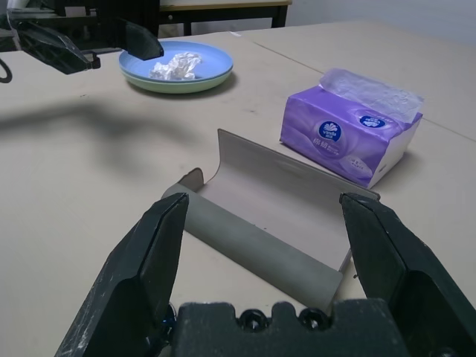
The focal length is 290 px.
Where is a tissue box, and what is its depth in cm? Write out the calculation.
Pixel: (344, 135)
Edge pixels: (283, 121), (402, 152)
Size in pixels = sqrt((402 - 283)^2 + (152 - 121)^2) = 123 px
Physical size: about 13.4 cm
Distance = focal length * physical size / size in pixels = 290 * 13.4 / 123 = 31.6 cm
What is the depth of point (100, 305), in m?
0.07
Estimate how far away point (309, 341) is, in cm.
5.5
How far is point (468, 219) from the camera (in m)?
0.28
